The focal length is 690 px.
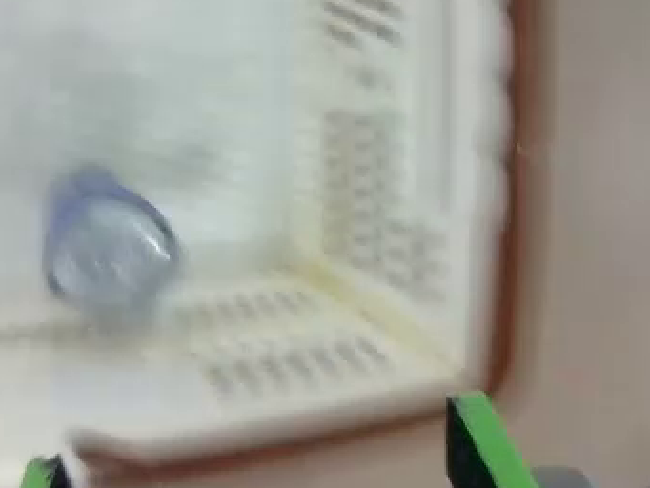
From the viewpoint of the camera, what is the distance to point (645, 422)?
64.7cm

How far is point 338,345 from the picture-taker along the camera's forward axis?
1.012 ft

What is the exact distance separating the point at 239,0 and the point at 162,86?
0.068m

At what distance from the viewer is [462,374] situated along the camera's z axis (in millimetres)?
276

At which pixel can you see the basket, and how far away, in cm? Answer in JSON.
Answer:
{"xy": [462, 124], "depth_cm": 25.8}

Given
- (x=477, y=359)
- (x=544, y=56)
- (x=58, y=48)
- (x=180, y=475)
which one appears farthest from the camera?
(x=544, y=56)

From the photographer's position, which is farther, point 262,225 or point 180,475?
point 262,225

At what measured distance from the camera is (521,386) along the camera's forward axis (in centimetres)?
55.8

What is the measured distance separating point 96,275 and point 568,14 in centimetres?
40.8

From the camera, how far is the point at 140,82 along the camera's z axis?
0.370 metres

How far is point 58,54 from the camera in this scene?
348mm

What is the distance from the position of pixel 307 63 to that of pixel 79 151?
139 mm

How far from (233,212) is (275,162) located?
0.039 m

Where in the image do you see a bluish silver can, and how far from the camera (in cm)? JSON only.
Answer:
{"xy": [109, 246], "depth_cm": 26.3}

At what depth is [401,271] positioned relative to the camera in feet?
1.014

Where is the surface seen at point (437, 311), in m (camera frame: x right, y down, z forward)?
(0.047, 0.028, 0.281)

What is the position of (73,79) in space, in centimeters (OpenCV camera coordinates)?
(-13.8, -9.2, 35.5)

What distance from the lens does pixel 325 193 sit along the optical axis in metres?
0.380

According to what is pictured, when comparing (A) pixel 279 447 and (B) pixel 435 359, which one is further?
(B) pixel 435 359
